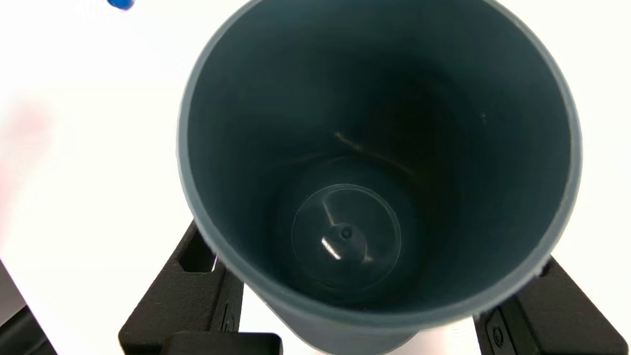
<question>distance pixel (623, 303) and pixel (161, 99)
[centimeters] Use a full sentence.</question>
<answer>Between pixel (623, 303) and pixel (161, 99), the distance is 29.5 centimeters.</answer>
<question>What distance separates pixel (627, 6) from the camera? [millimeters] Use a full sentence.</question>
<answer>Relative to the camera, pixel (627, 6) sits at a depth of 210 millimeters.</answer>
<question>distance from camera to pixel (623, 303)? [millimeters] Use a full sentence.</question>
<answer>The range from the camera to pixel (623, 303) is 178 millimeters.</answer>
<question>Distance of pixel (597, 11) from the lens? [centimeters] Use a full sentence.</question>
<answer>In camera coordinates, pixel (597, 11) has a depth of 21.1 centimeters.</answer>
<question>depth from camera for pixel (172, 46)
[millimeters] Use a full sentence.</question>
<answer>The distance between the lens and pixel (172, 46) is 242 millimeters.</answer>
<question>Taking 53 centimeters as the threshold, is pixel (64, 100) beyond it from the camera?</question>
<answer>no</answer>
